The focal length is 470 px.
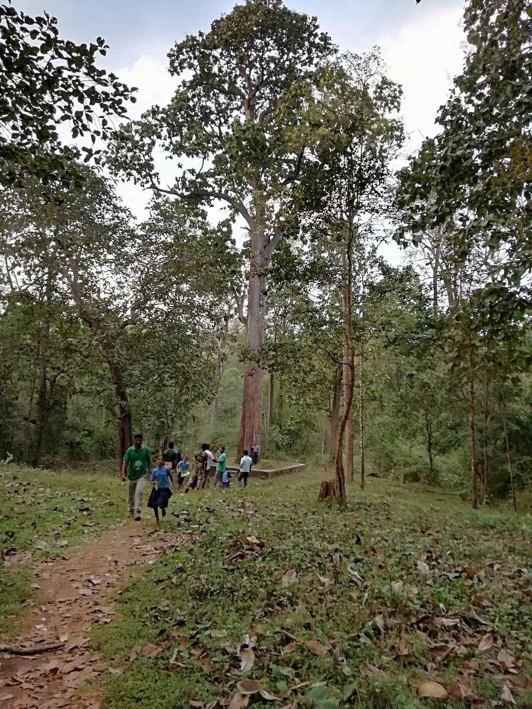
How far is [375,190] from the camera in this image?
38.7ft

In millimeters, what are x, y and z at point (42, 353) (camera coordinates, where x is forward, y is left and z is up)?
(19859, 9458, 62)

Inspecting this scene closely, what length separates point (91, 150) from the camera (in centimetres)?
588

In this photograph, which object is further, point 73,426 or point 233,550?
point 73,426

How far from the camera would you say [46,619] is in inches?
226

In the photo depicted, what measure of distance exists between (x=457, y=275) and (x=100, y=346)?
11710 mm

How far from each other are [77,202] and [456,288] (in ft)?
44.8

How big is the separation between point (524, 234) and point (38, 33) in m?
5.71

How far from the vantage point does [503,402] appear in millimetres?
15031

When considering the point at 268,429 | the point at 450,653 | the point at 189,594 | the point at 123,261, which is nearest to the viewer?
the point at 450,653

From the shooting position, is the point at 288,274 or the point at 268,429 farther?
the point at 268,429

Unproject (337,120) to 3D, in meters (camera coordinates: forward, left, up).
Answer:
(11.53, -1.75, 5.74)

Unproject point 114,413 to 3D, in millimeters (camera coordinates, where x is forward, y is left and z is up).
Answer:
(19328, 6214, -2420)

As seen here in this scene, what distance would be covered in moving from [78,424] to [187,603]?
25.5 m

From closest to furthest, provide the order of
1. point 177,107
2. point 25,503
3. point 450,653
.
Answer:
point 450,653, point 25,503, point 177,107

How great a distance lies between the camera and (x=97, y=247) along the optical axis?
682 inches

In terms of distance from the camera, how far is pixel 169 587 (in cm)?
647

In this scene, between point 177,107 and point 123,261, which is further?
point 177,107

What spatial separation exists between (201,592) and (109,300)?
13.8m

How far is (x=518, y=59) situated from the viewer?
547 cm

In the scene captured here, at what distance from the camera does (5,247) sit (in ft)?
53.5

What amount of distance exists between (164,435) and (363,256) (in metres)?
14.1

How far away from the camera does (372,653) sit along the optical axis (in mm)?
4316
